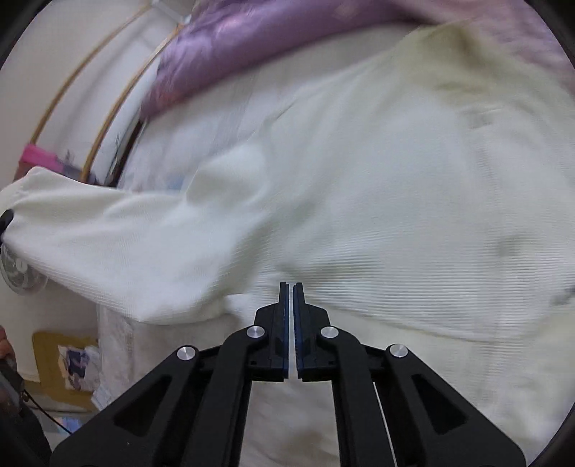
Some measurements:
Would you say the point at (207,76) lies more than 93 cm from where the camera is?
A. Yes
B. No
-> B
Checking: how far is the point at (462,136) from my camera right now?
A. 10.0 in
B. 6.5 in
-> B
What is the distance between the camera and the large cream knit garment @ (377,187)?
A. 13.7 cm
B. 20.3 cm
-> B
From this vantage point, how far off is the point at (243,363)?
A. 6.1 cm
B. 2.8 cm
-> A
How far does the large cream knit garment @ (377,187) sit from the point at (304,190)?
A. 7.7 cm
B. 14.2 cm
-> A
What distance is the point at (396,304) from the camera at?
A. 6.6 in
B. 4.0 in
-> A
